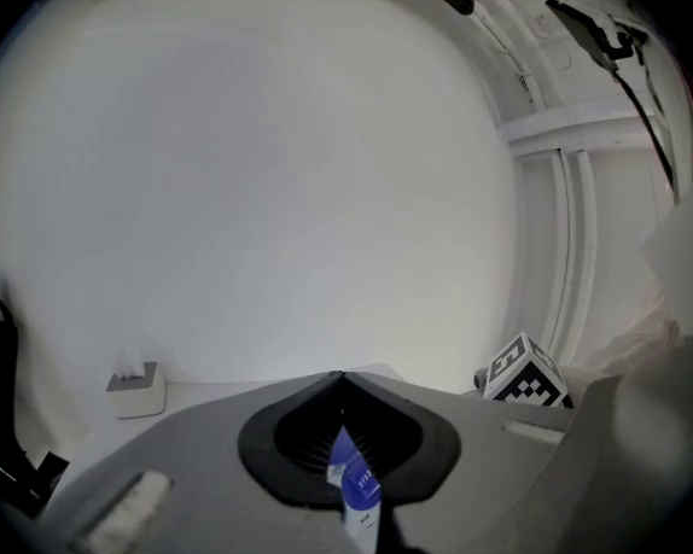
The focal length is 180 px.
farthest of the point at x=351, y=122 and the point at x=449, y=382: point at x=449, y=382
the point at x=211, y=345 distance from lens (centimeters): 35.4
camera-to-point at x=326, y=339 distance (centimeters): 47.8
